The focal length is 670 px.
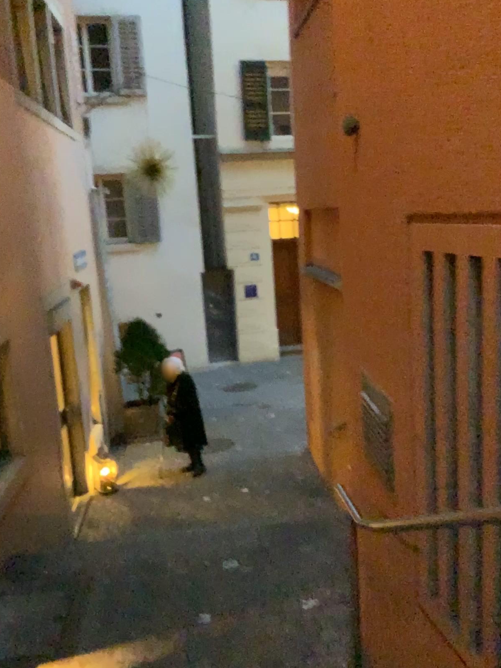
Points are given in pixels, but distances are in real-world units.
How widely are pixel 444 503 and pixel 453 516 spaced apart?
324 mm

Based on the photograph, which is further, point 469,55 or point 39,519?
point 39,519

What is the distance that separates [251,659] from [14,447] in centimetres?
254

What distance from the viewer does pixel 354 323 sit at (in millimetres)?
2767

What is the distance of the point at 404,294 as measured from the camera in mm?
2148

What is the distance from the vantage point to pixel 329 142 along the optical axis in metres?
3.06

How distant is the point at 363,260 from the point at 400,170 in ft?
1.72

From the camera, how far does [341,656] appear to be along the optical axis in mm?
3233

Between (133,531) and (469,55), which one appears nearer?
(469,55)

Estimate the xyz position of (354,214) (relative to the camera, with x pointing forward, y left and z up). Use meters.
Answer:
(2.57, -0.40, 0.47)

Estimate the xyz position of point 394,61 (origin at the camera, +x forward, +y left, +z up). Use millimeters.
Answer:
(2022, -443, 836)

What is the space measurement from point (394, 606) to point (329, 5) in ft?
8.14

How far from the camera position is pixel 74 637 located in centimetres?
360

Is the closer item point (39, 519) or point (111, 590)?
point (111, 590)

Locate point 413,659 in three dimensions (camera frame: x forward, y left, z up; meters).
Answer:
(2.39, -0.59, -1.17)

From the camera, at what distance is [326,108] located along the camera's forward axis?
10.1 ft

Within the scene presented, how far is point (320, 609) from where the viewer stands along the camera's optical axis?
3.65m

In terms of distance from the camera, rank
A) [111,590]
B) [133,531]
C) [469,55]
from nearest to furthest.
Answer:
[469,55], [111,590], [133,531]

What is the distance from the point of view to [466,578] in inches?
74.8

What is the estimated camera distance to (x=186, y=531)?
477 centimetres

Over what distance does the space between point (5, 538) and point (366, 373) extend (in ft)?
9.95

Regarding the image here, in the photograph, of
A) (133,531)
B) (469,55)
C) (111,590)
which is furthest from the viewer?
(133,531)

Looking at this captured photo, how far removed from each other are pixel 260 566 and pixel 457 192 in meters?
3.09
